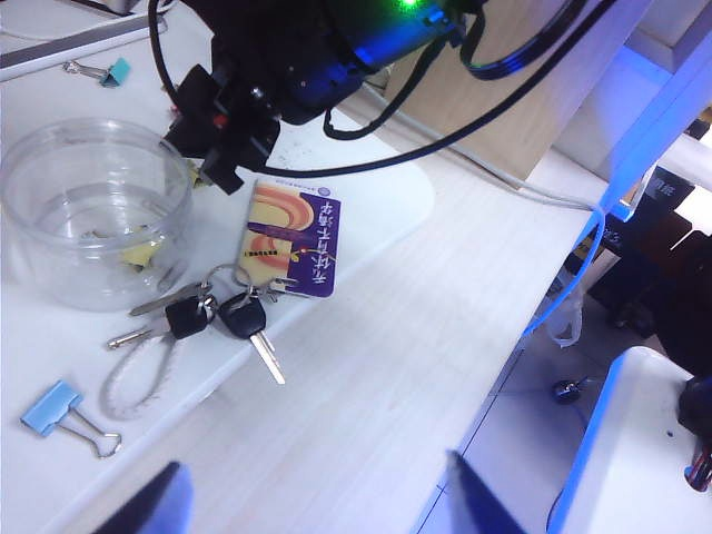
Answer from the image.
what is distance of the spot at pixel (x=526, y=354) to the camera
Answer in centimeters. 139.2 cm
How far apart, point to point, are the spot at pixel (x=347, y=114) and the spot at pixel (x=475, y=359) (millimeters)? 324 mm
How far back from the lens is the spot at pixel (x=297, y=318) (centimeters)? 35.2 cm
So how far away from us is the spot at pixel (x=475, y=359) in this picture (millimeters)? 436 mm
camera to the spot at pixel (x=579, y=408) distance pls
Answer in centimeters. 133.4 cm
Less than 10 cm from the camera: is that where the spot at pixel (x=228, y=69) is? no
